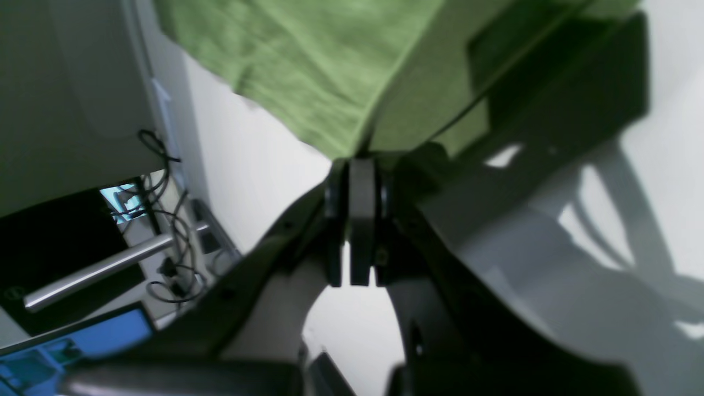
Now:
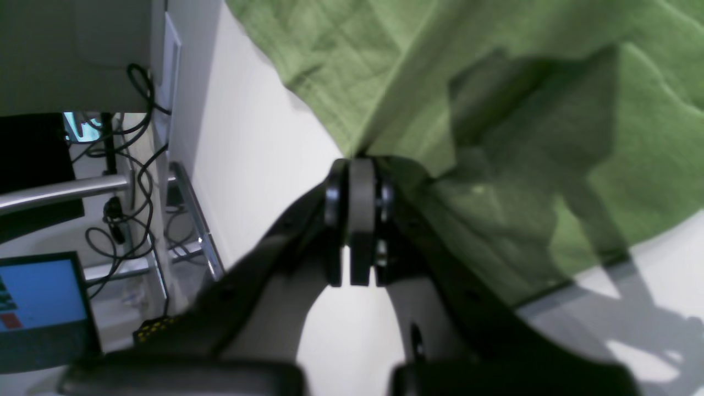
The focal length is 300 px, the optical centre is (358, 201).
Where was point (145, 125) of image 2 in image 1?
[166, 178]
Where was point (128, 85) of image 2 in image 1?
[143, 149]
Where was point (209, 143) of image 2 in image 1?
[212, 172]
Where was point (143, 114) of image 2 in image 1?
[163, 170]
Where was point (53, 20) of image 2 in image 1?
[70, 113]
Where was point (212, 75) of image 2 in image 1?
[196, 113]
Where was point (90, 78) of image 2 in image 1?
[112, 152]
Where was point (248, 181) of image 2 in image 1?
[244, 188]
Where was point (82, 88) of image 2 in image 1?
[108, 162]
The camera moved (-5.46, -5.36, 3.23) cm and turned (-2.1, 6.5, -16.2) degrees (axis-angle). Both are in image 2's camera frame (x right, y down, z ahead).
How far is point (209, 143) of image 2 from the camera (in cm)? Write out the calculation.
Match in image 1: (212, 172)
Lens distortion: small
Corrected for the turn = (212, 172) rotated by (2.1, -6.5, 16.2) degrees = (183, 111)
Disparity in y = 111 - 143 = -32 px
Pixels from centre = 111 - 201 = -90 px
Depth = (focal length · move down - pixels from centre · move ahead) / disparity = (300 · (-5.36) - (-90) · 3.23) / (-32) = (-1608 - (-290.7)) / (-32) = -1317.3 / (-32) = 41.2 cm
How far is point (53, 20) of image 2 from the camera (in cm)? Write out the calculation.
Match in image 1: (70, 113)
Lens distortion: too large to triangulate
Estimated depth ≈ 41.9 cm
